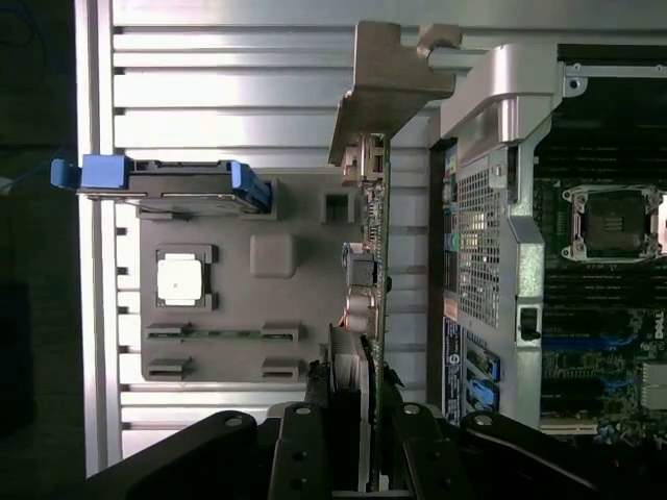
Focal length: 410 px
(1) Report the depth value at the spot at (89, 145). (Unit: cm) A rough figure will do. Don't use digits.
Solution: Forty-one centimetres
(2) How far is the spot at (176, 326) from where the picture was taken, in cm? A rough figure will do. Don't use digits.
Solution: Thirty-nine centimetres
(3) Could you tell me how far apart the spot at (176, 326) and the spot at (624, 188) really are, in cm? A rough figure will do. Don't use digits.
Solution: Forty-five centimetres
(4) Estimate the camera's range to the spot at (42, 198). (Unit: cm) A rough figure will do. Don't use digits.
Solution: One hundred twenty-six centimetres
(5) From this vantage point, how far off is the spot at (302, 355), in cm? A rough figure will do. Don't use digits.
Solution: Forty-one centimetres
